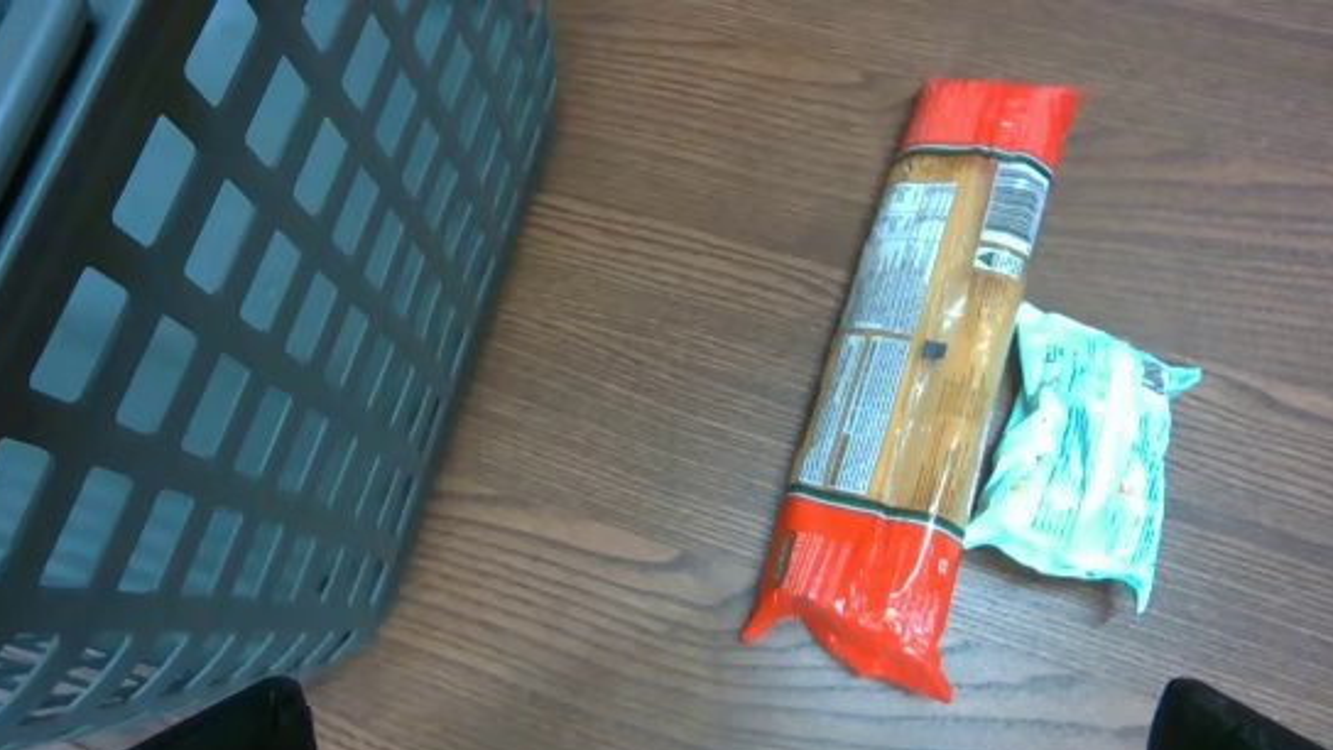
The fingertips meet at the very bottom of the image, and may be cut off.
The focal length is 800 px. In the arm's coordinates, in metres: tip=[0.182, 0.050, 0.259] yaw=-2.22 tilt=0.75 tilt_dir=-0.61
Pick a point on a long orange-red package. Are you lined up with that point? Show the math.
Long orange-red package: pixel (868, 537)
Spot straight below the gripper: (737, 698)
Error right in the picture ≈ 0.054 m
Error up in the picture ≈ 0.064 m
Picture right, in the arm's axes = (cos(yaw), sin(yaw)) = (cos(-2.22), sin(-2.22)) = (-0.605, -0.797)
Picture up, in the arm's axes = (-sin(yaw), cos(yaw)) = (0.797, -0.605)
Move = error right × picture right + error up × picture up = 0.054 × (-0.605, -0.797) + 0.064 × (0.797, -0.605) = (0.018, -0.082) m
Goal = tip + move = (0.182, 0.050) + (0.018, -0.082) = (0.200, -0.032) m
Length of the move = √(0.018² + (-0.082)²) = 0.084 m
Lined up (within 0.02 m)? 0.084 ≥ 0.02, so no
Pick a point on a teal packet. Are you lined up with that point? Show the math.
Teal packet: pixel (1069, 513)
Spot straight below the gripper: (737, 698)
Error right in the picture ≈ 0.139 m
Error up in the picture ≈ 0.074 m
Picture right, in the arm's axes = (cos(yaw), sin(yaw)) = (cos(-2.22), sin(-2.22)) = (-0.605, -0.797)
Picture up, in the arm's axes = (-sin(yaw), cos(yaw)) = (0.797, -0.605)
Move = error right × picture right + error up × picture up = 0.139 × (-0.605, -0.797) + 0.074 × (0.797, -0.605) = (-0.025, -0.156) m
Goal = tip + move = (0.182, 0.050) + (-0.025, -0.156) = (0.157, -0.106) m
Length of the move = √((-0.025)² + (-0.156)²) = 0.158 m
Lined up (within 0.02 m)? 0.158 ≥ 0.02, so no
